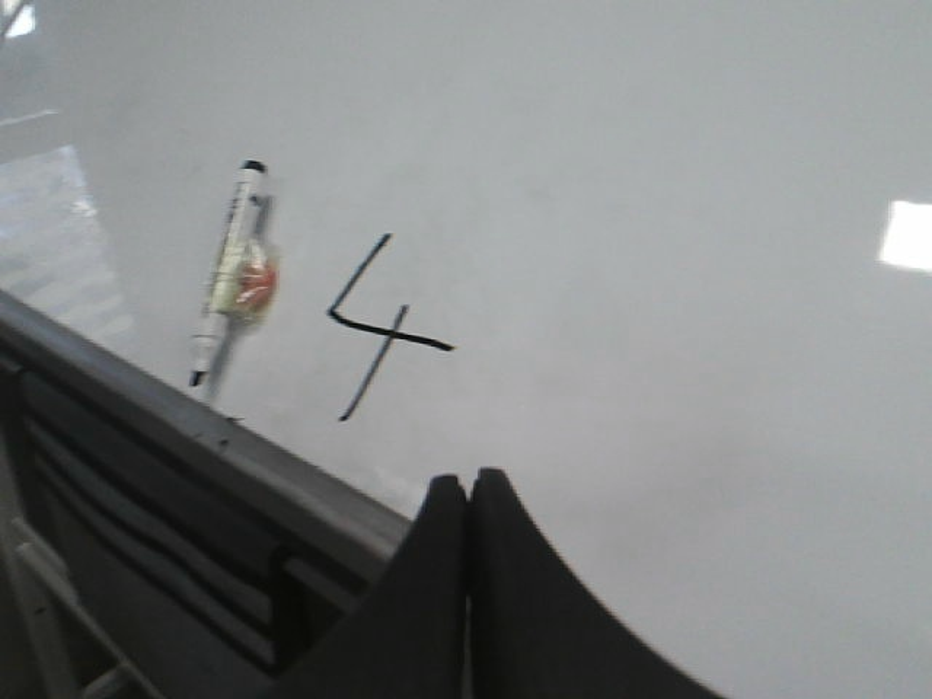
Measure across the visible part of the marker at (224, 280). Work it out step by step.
Real span: about 12.9 cm
Endpoints: (196, 384), (258, 162)
Span in the image = sqrt((258 - 196)^2 + (384 - 162)^2) = 230 px
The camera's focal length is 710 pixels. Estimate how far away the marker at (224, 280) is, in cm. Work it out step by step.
Depth = focal length * real span / span in the image = 710 * 12.9 / 230 = 39.8 cm
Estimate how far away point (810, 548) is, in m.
0.23
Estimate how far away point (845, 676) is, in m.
0.21
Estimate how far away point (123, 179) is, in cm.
51.3
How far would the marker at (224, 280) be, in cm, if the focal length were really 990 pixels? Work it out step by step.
Depth = focal length * real span / span in the image = 990 * 12.9 / 230 = 55.5 cm
